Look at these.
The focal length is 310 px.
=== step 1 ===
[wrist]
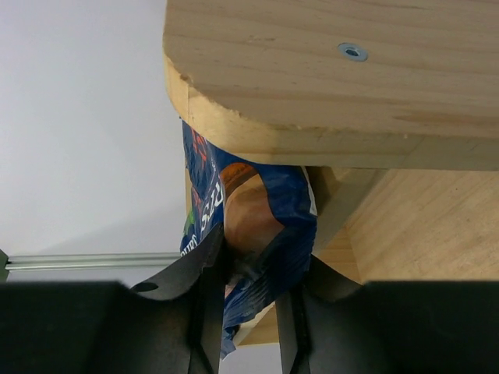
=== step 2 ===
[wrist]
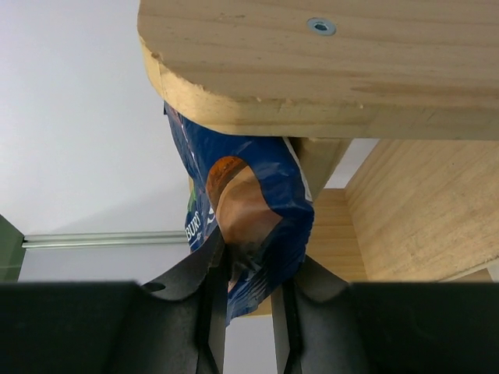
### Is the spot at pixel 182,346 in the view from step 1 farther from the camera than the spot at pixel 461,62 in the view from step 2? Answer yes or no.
no

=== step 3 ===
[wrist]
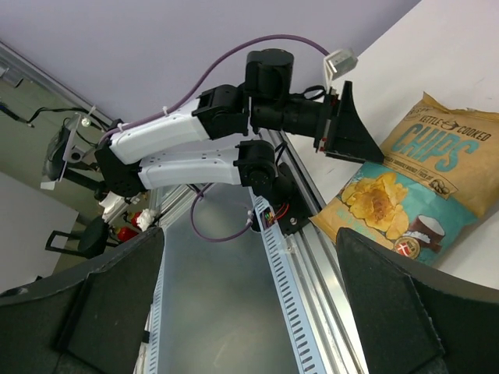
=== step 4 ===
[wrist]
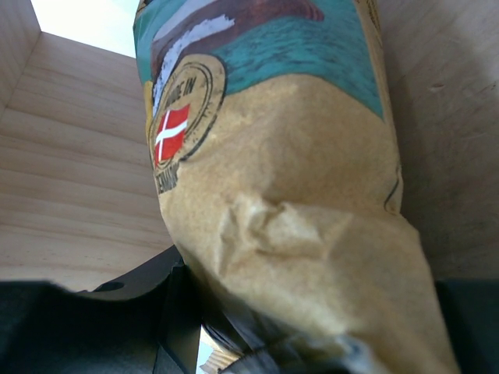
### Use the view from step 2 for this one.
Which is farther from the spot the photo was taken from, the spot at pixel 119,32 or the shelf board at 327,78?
the spot at pixel 119,32

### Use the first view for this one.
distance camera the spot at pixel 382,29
10.9 centimeters

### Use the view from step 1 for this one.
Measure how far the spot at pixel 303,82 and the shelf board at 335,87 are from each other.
0.9 centimeters

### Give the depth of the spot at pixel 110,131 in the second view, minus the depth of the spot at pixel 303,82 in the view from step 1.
47.5 centimeters

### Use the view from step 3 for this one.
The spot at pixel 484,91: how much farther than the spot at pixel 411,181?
8.4 centimeters

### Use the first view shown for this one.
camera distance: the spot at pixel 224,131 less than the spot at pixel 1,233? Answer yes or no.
yes

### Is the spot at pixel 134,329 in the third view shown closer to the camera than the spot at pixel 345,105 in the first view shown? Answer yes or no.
no

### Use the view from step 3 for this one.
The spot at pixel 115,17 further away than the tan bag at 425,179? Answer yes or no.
yes

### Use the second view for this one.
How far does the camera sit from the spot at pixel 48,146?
56.6 centimeters

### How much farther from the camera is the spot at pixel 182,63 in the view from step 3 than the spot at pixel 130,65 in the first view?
31.0 centimeters

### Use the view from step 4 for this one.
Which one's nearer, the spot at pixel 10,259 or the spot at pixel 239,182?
the spot at pixel 239,182

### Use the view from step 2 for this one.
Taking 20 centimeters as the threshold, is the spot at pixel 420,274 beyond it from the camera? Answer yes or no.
yes

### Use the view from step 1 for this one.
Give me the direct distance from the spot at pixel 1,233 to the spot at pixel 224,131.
83.7 centimeters

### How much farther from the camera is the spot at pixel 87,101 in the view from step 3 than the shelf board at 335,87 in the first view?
67.8 centimeters

